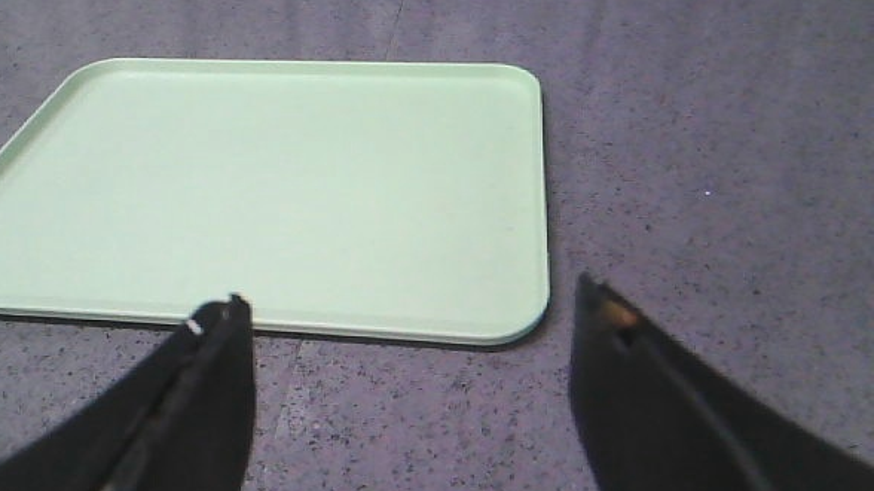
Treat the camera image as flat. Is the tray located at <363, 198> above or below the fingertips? The tray located at <363, 198> appears above the fingertips in the camera image.
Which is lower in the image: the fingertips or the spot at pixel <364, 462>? In the image, the spot at pixel <364, 462> appears lower than the fingertips.
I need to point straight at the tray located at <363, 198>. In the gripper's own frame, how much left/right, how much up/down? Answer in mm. You'd move 24 millimetres left and 119 millimetres down.
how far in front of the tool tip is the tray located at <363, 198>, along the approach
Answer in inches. The tray located at <363, 198> is 12.6 inches ahead.
